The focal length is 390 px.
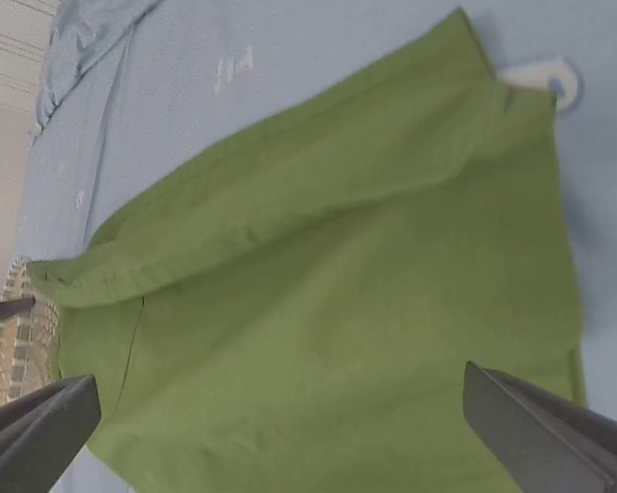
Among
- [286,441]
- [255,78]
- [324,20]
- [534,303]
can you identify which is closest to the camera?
[534,303]

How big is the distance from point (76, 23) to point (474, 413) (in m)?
0.909

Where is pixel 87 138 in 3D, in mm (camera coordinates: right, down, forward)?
(-377, -178, 590)

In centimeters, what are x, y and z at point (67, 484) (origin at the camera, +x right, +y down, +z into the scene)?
(-33.1, 35.2, 46.3)

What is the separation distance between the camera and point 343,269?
17.1cm

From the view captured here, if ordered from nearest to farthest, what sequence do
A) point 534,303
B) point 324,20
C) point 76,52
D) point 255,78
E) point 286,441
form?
point 534,303 < point 286,441 < point 324,20 < point 255,78 < point 76,52

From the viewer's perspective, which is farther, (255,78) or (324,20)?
(255,78)

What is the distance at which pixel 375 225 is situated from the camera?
0.549 ft

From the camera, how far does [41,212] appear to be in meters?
0.780

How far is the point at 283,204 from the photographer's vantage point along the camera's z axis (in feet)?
0.639

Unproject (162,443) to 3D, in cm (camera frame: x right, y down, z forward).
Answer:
(-9.3, 13.3, 24.0)

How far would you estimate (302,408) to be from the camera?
0.583 feet

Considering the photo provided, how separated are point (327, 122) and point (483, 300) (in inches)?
5.12

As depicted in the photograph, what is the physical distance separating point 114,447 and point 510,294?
0.978 ft

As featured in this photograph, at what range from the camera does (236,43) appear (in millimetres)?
305

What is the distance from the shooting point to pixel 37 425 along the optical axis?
2.58 inches

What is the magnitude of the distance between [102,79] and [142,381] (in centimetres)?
55.8

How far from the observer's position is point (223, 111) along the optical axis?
304 mm

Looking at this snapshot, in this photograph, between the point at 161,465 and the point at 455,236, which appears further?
the point at 161,465

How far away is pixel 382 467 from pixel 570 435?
0.115 m

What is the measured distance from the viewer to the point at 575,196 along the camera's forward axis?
0.135 meters

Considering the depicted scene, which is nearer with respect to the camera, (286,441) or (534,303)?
(534,303)

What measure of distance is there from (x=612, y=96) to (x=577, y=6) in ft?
0.148
